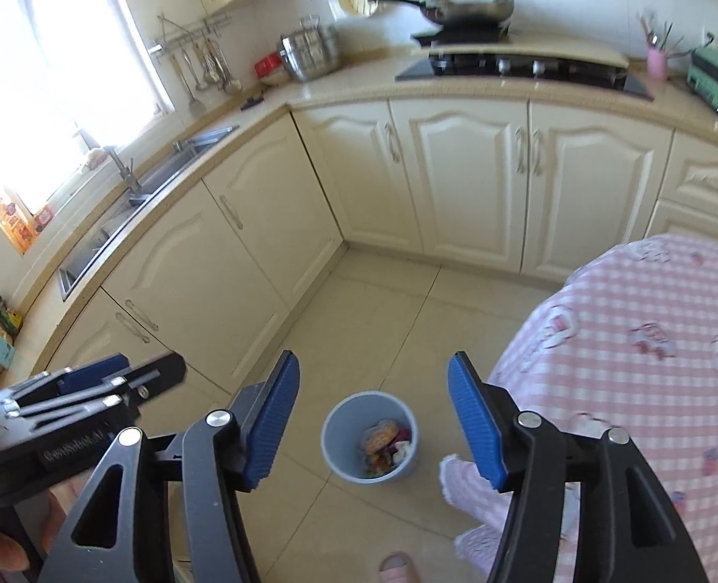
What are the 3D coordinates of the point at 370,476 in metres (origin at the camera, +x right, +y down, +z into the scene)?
(0.028, 0.566, 0.860)

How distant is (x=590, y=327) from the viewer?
0.29 meters

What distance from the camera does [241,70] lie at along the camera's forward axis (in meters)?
1.29

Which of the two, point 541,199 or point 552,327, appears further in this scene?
point 541,199

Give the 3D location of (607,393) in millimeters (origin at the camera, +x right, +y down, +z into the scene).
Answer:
(252, 109, 243)

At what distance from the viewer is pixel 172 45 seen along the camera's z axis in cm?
94.2

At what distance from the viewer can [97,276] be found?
2.018 ft

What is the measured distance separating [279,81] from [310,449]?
5.325 feet

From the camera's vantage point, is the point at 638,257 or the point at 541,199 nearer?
the point at 638,257

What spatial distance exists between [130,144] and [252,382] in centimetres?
114.3

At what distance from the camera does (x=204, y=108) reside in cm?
122.9

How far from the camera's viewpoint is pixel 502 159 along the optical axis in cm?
78.6

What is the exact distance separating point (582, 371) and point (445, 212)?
0.88 m

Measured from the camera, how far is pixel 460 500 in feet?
1.39

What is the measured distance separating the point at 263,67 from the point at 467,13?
1.07 meters

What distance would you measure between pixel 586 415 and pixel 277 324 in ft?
3.80

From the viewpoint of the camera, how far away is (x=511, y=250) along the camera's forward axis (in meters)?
1.04

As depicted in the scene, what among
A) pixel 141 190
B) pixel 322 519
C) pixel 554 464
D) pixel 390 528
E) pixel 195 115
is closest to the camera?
pixel 554 464

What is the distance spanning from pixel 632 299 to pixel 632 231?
0.65m

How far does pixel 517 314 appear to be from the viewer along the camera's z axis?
108.7 cm

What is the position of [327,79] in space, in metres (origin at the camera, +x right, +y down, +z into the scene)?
(-0.137, -0.859, 1.091)

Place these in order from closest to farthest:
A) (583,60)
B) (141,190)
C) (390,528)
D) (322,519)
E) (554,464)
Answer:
(554,464) → (583,60) → (390,528) → (322,519) → (141,190)

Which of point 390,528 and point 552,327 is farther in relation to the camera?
point 390,528
